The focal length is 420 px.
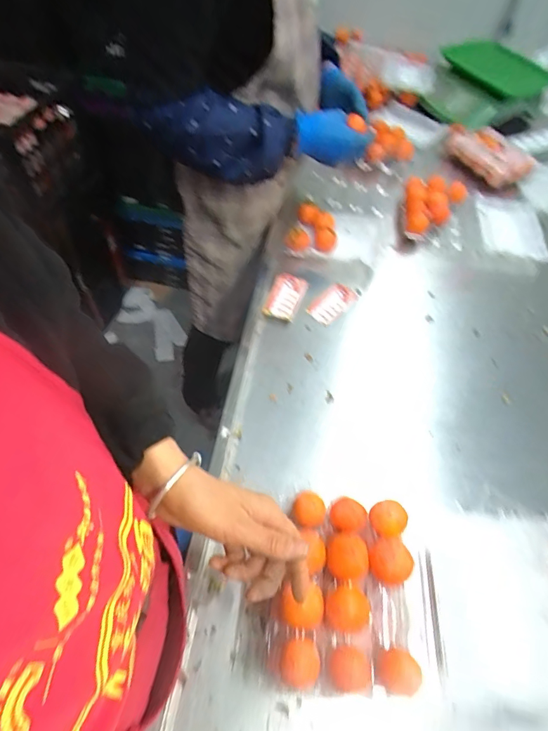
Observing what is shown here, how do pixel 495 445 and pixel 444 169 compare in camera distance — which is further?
pixel 444 169

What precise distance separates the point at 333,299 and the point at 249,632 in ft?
1.73

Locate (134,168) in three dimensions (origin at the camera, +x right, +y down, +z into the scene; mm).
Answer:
(-431, -610, 1292)

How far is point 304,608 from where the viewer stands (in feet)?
1.32

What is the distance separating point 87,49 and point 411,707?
4.692 ft

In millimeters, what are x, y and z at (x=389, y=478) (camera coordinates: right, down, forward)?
(164, 160, 592)

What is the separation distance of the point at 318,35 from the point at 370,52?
558mm

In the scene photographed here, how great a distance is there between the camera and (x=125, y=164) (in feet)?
4.24

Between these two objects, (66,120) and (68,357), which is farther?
(66,120)

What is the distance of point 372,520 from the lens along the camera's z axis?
0.46 metres

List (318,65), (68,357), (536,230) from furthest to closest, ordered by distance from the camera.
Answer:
1. (536,230)
2. (318,65)
3. (68,357)

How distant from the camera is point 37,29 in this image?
1057 mm

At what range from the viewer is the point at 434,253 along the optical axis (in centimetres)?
84.2

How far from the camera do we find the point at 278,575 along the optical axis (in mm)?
373

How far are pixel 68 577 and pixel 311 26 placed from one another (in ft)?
2.52

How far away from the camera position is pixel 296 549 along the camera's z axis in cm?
34.3

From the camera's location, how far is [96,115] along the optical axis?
1.14 metres

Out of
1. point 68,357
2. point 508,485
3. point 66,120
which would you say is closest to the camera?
point 68,357

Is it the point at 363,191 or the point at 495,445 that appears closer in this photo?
the point at 495,445

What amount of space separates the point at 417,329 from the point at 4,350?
65.4 centimetres

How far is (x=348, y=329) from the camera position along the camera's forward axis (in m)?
0.73

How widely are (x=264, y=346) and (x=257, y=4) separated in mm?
475

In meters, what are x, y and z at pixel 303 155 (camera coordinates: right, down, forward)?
(0.054, -0.382, 0.760)
